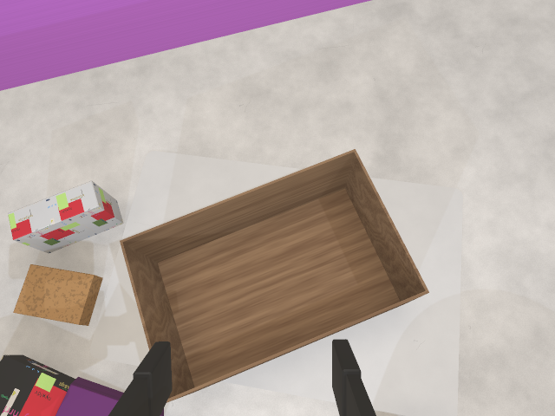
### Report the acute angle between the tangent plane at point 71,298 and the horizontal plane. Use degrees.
0 degrees.

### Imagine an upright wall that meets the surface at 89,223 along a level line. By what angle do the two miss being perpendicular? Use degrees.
90 degrees.

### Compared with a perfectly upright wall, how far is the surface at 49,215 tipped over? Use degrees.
90 degrees.

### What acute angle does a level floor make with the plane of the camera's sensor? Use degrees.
19 degrees.

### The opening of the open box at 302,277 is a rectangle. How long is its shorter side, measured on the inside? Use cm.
14 centimeters.

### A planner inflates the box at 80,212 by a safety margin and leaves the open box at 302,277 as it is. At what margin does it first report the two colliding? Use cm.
6 centimeters.

